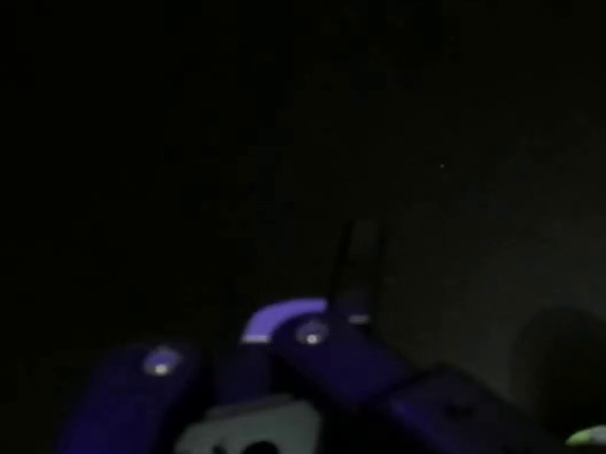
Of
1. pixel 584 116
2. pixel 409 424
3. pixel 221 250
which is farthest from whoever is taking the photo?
pixel 221 250

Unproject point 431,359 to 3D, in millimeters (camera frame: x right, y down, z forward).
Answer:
(68, 70, 445)

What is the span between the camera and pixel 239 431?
0.112m

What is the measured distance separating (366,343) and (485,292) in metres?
0.325

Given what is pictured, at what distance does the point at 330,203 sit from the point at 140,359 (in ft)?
1.069

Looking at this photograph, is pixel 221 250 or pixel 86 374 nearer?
pixel 221 250

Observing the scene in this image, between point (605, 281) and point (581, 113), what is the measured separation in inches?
3.45

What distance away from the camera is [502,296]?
42.5 centimetres

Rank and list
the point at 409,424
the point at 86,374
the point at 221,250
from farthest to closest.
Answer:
the point at 86,374
the point at 221,250
the point at 409,424

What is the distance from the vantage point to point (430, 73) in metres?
0.396

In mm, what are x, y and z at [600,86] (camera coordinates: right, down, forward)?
(139, -66, 381)

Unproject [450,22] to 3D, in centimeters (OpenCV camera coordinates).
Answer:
(6.8, -9.5, 38.6)

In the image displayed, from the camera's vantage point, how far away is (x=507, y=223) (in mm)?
412

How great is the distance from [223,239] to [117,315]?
0.239ft

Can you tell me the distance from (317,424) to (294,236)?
1.062 ft

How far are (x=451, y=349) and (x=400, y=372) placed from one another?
34.5cm

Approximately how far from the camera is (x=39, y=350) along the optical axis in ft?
1.598

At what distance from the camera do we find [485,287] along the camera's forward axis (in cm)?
42.5

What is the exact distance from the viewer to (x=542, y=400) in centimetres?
43.9

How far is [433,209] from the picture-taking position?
1.371 ft

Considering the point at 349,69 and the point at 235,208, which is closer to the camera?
the point at 349,69

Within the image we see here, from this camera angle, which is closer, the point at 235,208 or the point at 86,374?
the point at 235,208

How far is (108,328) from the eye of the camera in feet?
1.558
